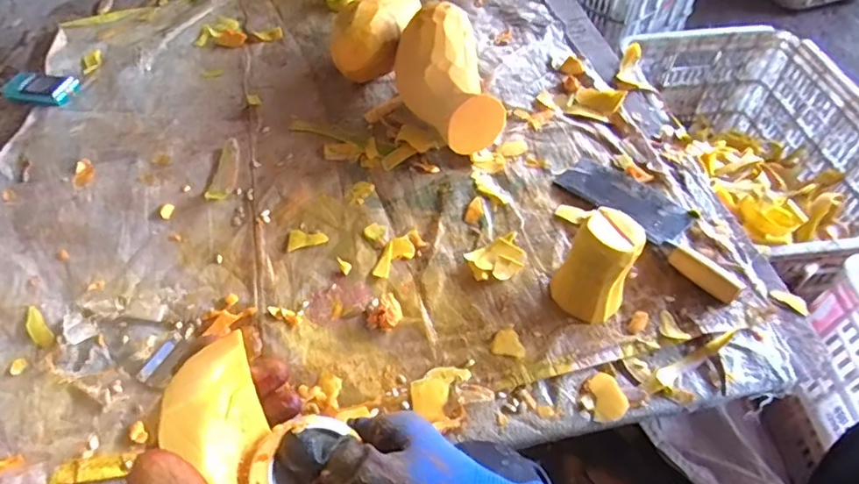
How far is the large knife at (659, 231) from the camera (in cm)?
70.4
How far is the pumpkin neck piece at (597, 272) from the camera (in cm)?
59.8
